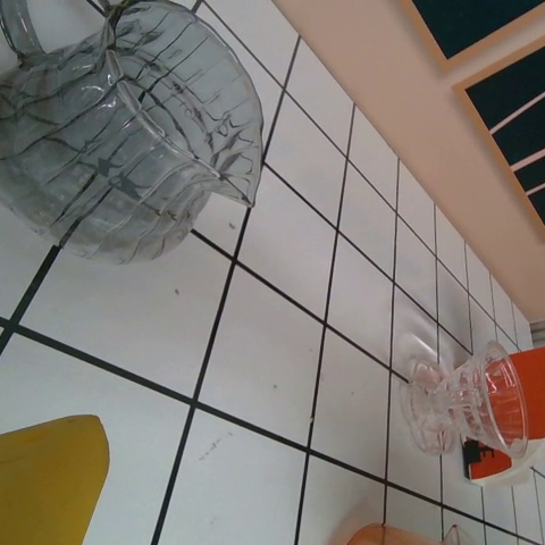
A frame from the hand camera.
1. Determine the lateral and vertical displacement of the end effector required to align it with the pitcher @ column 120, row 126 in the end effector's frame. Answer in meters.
0.078 meters to the left, 0.048 meters up
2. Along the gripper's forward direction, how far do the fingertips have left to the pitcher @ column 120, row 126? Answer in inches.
4.2 inches
